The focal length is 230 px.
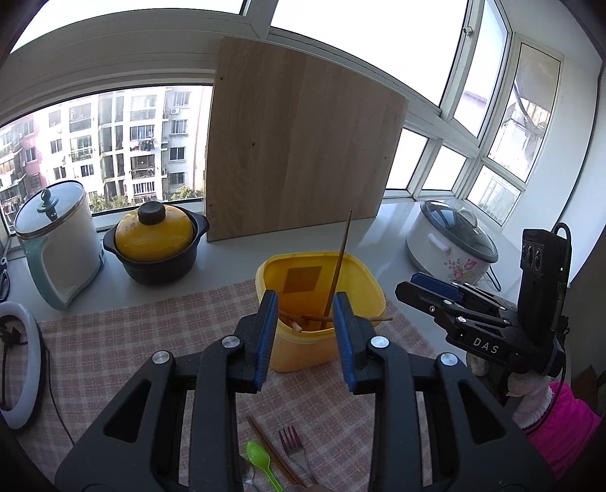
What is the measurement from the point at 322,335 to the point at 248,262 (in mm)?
283

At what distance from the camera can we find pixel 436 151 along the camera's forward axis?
2.974 feet

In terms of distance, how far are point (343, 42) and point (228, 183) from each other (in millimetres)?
490

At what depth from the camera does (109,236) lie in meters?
0.296

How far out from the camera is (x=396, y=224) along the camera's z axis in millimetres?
774

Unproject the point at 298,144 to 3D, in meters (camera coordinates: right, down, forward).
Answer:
(-0.012, -0.203, 0.469)

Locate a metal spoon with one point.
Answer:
[246, 473]

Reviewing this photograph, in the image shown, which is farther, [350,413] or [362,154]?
[362,154]

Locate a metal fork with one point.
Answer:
(294,447)

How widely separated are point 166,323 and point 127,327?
2.68 inches

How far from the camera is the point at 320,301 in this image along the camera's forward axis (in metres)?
0.368

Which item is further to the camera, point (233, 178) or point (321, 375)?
point (233, 178)

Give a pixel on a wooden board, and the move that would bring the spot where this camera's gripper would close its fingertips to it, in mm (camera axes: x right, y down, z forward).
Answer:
(299, 144), offset (-9, -237, 340)

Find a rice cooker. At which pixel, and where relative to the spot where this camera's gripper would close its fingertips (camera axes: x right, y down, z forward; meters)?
[451,242], offset (0.342, -0.026, 0.335)

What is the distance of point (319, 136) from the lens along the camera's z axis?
486 millimetres

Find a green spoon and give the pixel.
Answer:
(260, 460)

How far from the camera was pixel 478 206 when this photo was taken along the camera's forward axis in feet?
4.578

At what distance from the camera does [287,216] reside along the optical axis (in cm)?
56.0

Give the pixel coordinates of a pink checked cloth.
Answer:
[114,341]

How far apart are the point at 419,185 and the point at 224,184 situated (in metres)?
0.937

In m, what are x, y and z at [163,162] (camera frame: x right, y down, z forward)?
(-0.320, -0.175, 0.441)

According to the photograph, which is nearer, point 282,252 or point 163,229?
point 163,229

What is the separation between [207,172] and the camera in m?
0.395
